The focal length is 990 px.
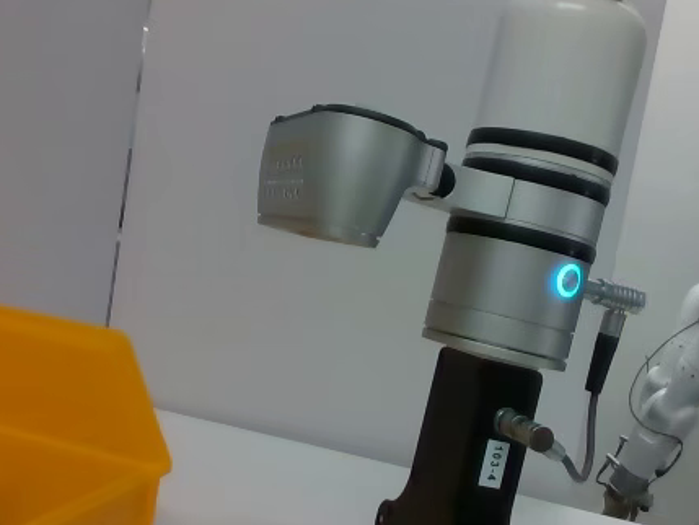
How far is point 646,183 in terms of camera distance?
2350mm

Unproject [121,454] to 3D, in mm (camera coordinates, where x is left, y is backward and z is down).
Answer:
(111, -480, 93)

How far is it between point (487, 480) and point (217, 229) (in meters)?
0.51

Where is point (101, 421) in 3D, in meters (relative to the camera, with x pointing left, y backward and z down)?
(0.121, -0.482, 0.078)

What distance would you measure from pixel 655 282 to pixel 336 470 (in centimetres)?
178.9

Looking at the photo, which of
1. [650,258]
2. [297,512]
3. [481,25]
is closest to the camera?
[297,512]

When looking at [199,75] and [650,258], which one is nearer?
[199,75]

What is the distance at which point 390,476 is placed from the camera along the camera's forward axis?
2.395 feet

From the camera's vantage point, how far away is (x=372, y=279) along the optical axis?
2.590ft

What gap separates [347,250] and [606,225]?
199 mm

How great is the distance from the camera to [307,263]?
0.80 metres

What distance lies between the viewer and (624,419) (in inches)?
90.69

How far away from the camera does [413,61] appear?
2.533 ft

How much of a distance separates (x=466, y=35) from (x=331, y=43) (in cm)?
10.5

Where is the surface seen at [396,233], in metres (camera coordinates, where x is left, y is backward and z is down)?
(-0.037, -0.782, -0.022)

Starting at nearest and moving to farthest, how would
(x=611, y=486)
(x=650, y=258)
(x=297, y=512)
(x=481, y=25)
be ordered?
(x=297, y=512)
(x=481, y=25)
(x=611, y=486)
(x=650, y=258)

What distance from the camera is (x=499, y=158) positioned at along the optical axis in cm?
34.6

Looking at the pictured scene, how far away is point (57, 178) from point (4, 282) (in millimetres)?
102

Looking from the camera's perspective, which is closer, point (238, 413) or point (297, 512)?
point (297, 512)

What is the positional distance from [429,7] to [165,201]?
0.26 metres

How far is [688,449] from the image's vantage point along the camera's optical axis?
234.0cm

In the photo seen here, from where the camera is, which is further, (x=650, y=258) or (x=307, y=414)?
(x=650, y=258)

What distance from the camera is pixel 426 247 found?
2.554ft
